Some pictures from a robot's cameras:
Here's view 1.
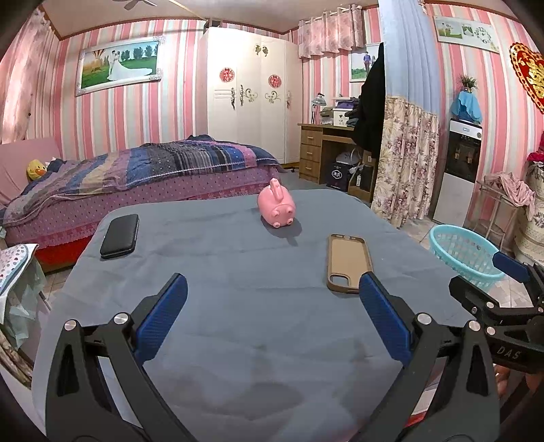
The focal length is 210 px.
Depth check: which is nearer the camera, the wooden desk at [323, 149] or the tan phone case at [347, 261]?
The tan phone case is closer to the camera.
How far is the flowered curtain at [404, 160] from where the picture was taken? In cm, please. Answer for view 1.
Somewhere near 115.0 centimeters.
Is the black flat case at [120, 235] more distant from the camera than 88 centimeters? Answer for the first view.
No
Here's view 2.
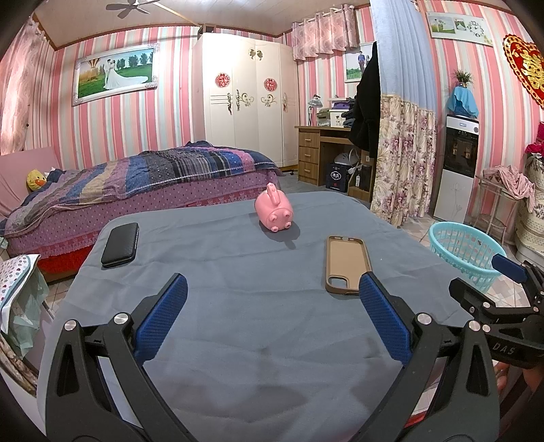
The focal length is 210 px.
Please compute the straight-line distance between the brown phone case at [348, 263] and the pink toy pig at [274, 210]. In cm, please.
Somewhere around 18.0 centimeters.
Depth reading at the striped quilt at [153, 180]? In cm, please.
I'd estimate 106.0 centimeters.
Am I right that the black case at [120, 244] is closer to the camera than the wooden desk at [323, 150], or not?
Yes
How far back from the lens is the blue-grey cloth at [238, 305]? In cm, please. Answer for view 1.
That's 25.2 centimeters.
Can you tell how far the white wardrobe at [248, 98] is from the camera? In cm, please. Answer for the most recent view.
I'd estimate 257.5 centimeters.
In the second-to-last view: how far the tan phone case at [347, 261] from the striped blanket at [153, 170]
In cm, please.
Around 114.0 centimeters.
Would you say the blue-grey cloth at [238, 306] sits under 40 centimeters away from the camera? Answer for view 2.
Yes
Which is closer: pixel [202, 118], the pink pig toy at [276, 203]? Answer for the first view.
Closer: the pink pig toy at [276, 203]
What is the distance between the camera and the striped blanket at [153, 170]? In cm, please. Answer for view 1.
The depth is 105.8 centimeters.
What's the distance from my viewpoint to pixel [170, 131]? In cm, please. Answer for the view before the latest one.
Pixel [170, 131] sits about 264.0 centimeters away.
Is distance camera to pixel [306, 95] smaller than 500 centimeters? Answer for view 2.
Yes
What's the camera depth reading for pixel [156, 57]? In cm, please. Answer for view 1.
Maybe 200.6 centimeters.
